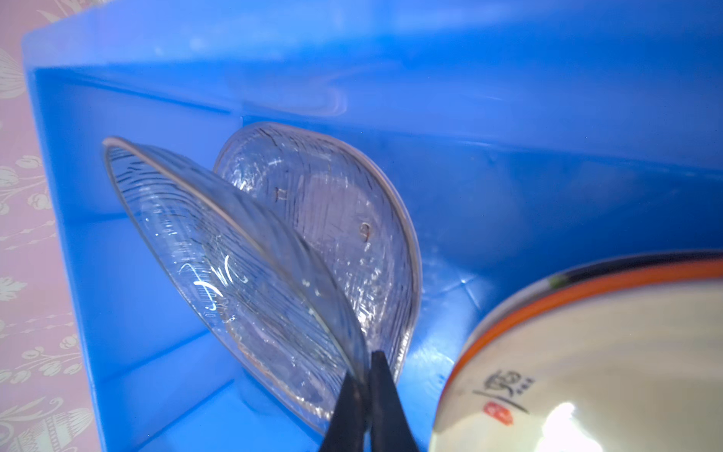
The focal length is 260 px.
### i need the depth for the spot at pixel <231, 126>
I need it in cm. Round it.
about 18 centimeters

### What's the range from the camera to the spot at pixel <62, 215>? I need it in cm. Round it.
about 13 centimeters

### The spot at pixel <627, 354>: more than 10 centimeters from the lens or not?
no

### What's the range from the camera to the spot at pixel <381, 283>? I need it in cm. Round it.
about 13 centimeters

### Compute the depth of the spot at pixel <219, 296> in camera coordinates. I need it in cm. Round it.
about 15 centimeters

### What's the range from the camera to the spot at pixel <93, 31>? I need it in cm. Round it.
about 6 centimeters

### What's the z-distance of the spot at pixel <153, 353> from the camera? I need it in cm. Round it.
about 18 centimeters

